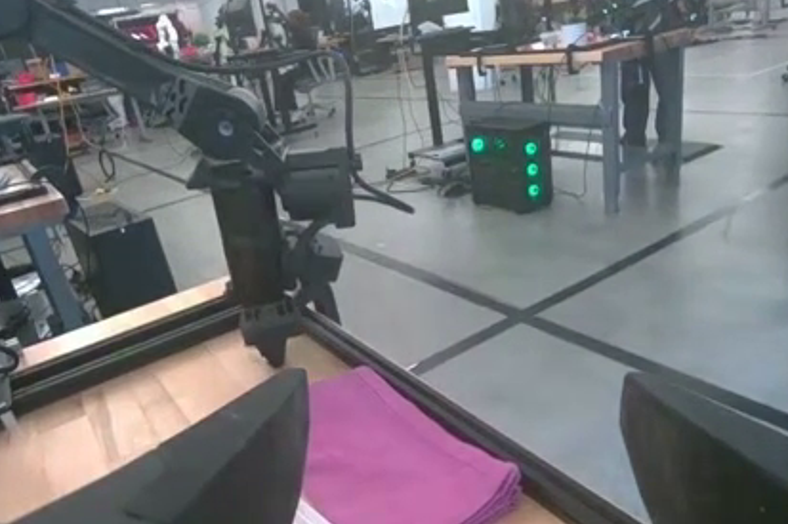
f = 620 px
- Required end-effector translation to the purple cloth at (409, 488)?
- Left 14 mm, down 227 mm, forward 273 mm.
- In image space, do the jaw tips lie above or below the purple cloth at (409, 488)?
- Above.
